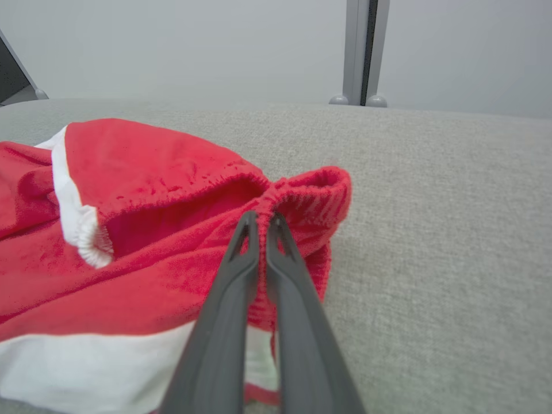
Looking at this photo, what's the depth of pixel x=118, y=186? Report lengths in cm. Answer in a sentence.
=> Pixel x=118, y=186 is at a depth of 13.8 centimetres.
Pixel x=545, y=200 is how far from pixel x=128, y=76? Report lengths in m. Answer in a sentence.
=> The distance separating pixel x=128, y=76 and pixel x=545, y=200 is roughly 0.809 metres.
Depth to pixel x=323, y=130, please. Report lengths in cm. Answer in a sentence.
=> From the viewpoint of this photo, pixel x=323, y=130 is 24.8 centimetres away.
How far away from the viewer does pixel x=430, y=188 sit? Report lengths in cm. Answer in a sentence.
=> The camera is separated from pixel x=430, y=188 by 17.9 centimetres.
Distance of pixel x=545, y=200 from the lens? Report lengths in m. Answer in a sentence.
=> Pixel x=545, y=200 sits 0.164 metres from the camera.
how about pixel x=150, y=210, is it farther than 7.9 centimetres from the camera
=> Yep
